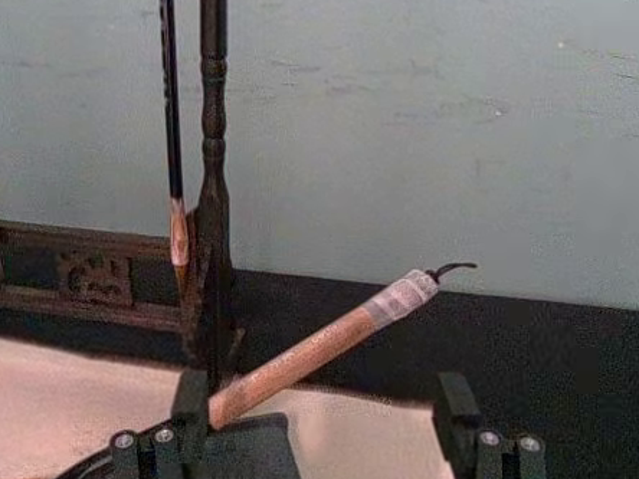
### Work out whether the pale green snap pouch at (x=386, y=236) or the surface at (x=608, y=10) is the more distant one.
I'd need a view that shows the pale green snap pouch, and this one doesn't.

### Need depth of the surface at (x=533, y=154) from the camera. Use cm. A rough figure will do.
From the look of it, the surface at (x=533, y=154) is 44 cm from the camera.

